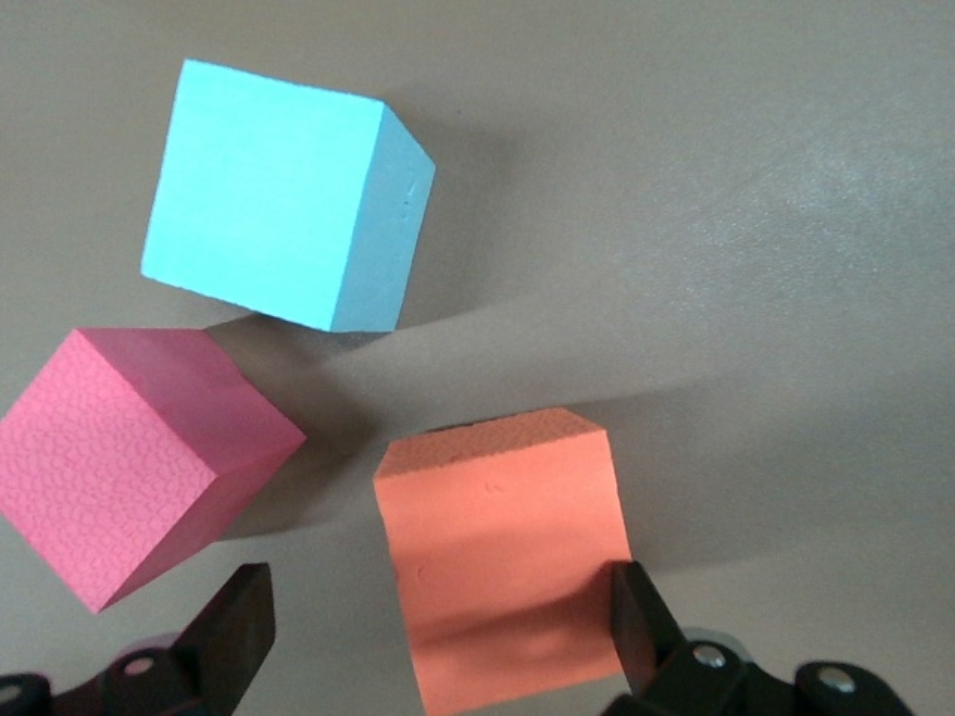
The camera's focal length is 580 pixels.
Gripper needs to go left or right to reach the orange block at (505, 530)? Right.
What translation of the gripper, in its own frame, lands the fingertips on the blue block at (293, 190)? Left: 0.040 m, up: 0.106 m and forward: 0.005 m.
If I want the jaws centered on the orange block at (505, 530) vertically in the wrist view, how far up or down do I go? Up: 0.019 m.
